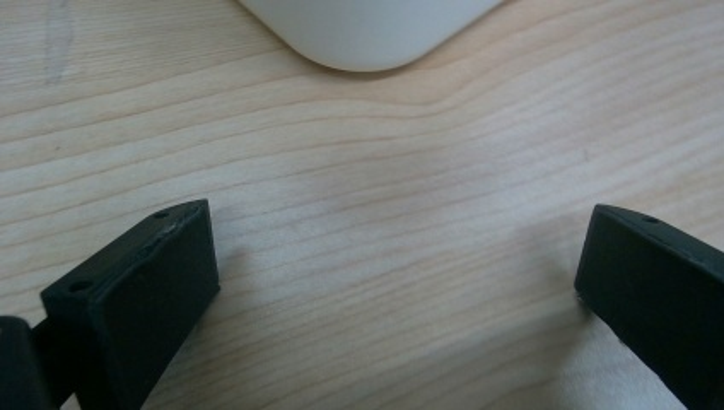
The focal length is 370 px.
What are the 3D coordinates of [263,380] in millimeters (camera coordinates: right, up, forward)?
(-23, -41, 86)

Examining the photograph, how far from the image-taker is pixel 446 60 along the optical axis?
5.04 inches

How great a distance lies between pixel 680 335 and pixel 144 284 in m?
0.091

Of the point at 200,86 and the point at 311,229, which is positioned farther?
the point at 200,86

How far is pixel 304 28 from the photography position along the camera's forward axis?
0.360 feet

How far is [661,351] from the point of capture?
0.066 m

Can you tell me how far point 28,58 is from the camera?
0.417 feet

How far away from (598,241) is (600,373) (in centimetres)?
3.4

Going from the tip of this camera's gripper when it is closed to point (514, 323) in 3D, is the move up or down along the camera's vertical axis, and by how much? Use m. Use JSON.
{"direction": "down", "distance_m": 0.022}

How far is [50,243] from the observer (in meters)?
0.100

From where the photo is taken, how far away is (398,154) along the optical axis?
0.112m

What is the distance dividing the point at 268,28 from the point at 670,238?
13.2 cm

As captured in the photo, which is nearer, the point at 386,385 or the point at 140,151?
the point at 386,385

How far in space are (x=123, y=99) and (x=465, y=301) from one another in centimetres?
12.2

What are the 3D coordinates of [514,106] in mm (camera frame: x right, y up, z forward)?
(50, 32, 120)

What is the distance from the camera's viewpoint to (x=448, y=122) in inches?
4.62

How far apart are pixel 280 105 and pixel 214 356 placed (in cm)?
7.6

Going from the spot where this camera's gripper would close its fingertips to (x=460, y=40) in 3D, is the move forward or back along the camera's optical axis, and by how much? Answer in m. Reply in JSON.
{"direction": "forward", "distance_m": 0.019}

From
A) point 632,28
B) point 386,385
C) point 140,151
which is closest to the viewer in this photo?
point 386,385

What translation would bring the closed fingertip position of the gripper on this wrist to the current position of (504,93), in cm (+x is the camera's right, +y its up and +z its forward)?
(3.8, 4.5, 0.9)

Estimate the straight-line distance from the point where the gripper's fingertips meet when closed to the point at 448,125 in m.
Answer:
0.037

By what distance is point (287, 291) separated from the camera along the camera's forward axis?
9.5 centimetres

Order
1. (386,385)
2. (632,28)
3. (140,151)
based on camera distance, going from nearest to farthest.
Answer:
(386,385) < (140,151) < (632,28)

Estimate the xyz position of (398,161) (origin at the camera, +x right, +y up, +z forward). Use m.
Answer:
(0.011, 0.013, 0.111)

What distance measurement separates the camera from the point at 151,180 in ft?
0.353

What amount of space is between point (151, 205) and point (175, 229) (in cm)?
4.1

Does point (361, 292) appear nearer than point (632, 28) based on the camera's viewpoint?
Yes
